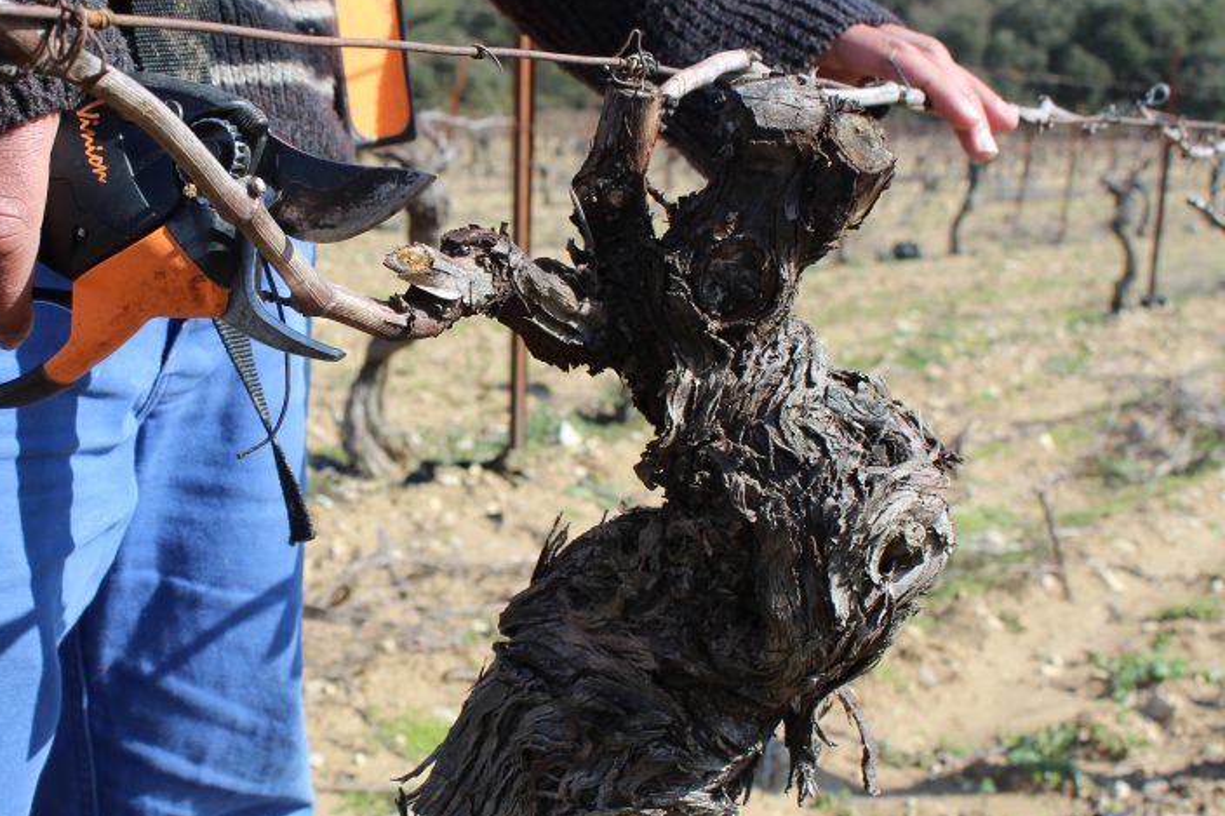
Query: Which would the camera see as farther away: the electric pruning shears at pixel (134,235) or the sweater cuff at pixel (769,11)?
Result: The sweater cuff is farther.
